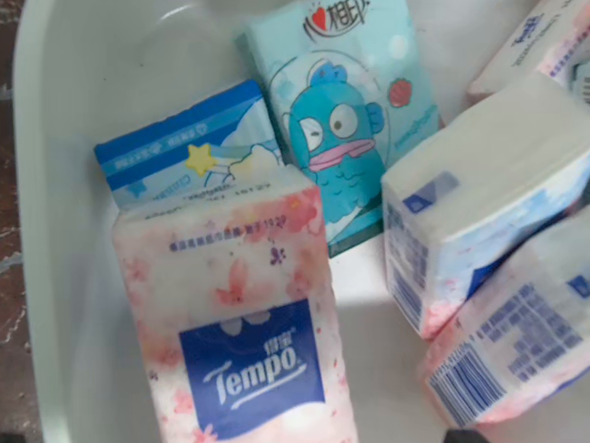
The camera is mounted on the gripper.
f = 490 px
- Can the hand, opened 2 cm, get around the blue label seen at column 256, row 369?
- no
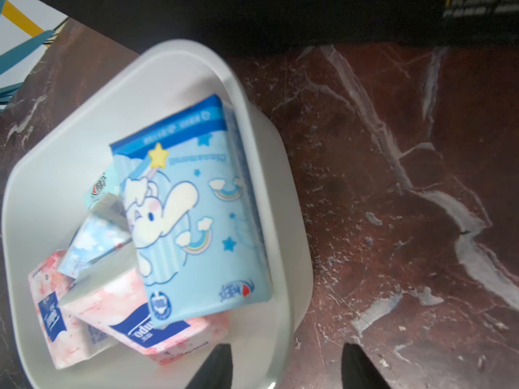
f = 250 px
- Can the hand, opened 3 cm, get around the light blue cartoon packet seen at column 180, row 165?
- no
